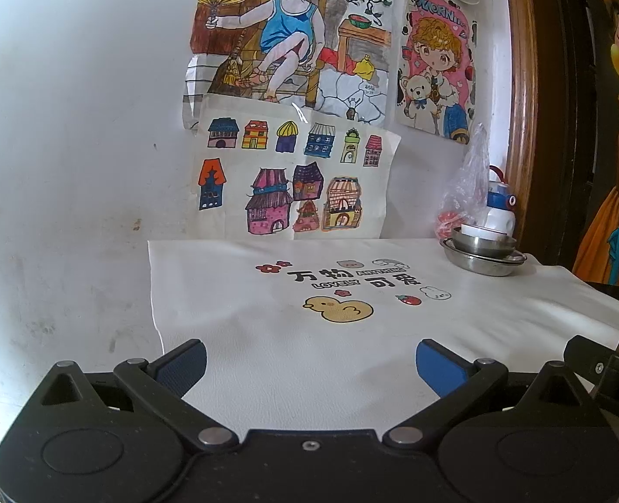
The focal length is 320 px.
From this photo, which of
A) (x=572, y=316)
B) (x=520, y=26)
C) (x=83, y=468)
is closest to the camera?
(x=83, y=468)

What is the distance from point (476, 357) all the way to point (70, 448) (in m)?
0.301

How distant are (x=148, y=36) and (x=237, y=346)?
1.529 ft

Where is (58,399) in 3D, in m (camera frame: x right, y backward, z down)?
(-0.074, -0.067, 0.043)

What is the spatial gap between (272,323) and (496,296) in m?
0.326

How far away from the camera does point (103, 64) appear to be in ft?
1.171

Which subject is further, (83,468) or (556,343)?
(556,343)

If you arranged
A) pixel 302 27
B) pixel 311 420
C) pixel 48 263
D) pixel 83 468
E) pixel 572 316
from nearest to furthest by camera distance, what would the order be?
pixel 83 468
pixel 311 420
pixel 572 316
pixel 48 263
pixel 302 27

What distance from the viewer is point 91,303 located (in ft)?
1.487

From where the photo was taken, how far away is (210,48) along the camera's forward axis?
0.417 m

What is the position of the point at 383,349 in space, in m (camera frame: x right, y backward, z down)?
(0.064, -0.267, 0.084)

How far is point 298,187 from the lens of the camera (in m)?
0.561

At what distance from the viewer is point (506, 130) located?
69.8 cm

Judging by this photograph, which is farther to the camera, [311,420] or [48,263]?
[48,263]

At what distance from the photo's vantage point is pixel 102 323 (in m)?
0.471

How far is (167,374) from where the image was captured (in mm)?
97

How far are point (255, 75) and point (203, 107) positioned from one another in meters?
0.101

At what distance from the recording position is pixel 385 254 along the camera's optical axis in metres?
0.556

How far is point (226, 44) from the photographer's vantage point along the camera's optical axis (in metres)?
0.428

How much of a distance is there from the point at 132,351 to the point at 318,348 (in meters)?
0.423

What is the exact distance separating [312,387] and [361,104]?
20.57 inches

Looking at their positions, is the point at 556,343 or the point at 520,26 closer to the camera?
the point at 556,343

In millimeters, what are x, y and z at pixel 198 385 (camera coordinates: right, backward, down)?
(-75, -197, 89)
